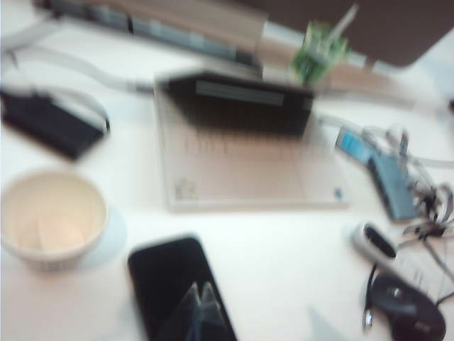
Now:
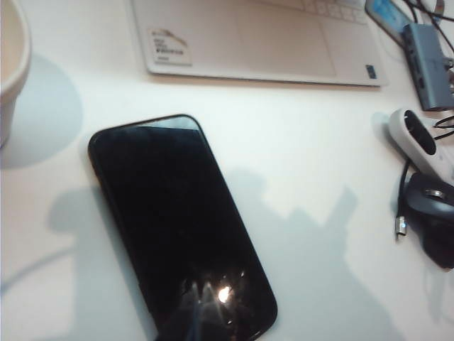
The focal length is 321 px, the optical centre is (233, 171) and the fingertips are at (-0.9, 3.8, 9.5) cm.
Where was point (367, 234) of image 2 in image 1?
[336, 325]
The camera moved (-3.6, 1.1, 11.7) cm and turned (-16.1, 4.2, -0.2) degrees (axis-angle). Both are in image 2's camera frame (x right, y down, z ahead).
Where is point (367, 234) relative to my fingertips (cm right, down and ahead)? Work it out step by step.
Match in image 1: (336, 325)
Lens distortion: small
Without the rotation = (336, 325) rotated by (16.1, -4.2, 0.2) degrees = (303, 223)
Shift in x = 303 - 367 = -64 px
Pixels from centre = 303 - 233 = 70 px
Depth = (focal length · move right - pixels from centre · move ahead) / shift = (321 · (-3.6) - 70 · 11.7) / (-64) = (-1155.6 - 819) / (-64) = -1974.6 / (-64) = 30.9 cm
Right of the camera = (x - centre x) · depth / focal length = (367 - 233) · 30.9 / 321 = 12.9 cm
Down from the camera = (y - centre y) · depth / focal length = (234 - 171) · 30.9 / 321 = 6.1 cm
From the fingertips = (right, down, depth) - fingertips = (12.9, 6.1, 30.9) - (-0.9, 3.8, 9.5) = (13.8, 2.3, 21.4) cm
Would the fingertips close on that exact spot? no
